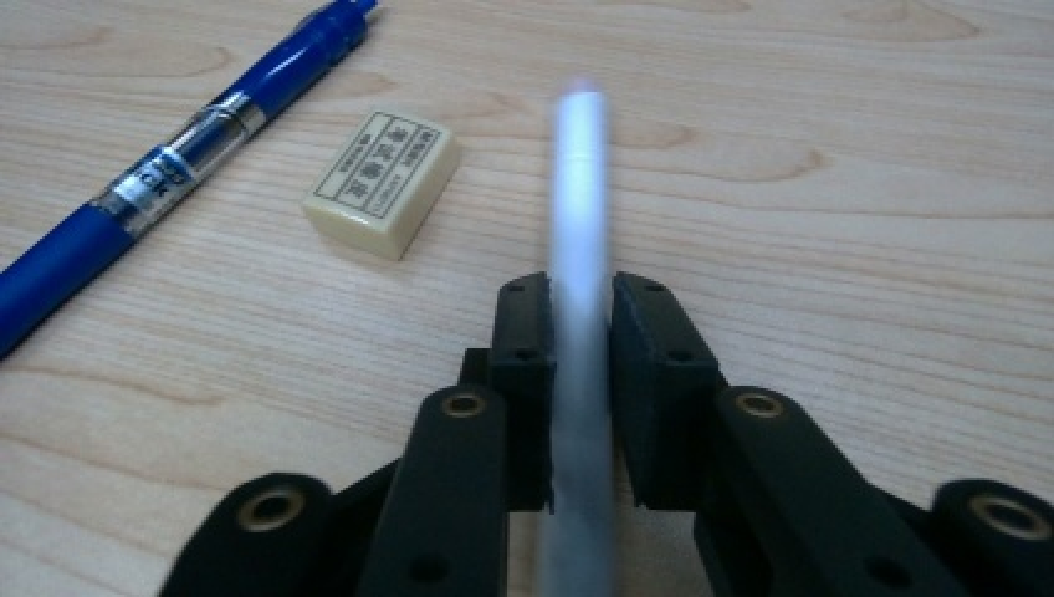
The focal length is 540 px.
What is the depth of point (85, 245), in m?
0.12
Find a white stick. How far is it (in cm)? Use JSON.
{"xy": [577, 249], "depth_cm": 10.2}
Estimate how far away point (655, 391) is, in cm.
7.3
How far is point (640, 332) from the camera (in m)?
0.08
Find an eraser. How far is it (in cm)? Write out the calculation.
Position in the image: (379, 182)
Opposite edges: (344, 243), (419, 120)
Apparent span = √((419 − 344)² + (243 − 120)²) = 144 px
Actual span ≈ 3.4 cm
Depth = focal length × actual span / apparent span = 540 × 3.4 / 144 = 12.8 cm
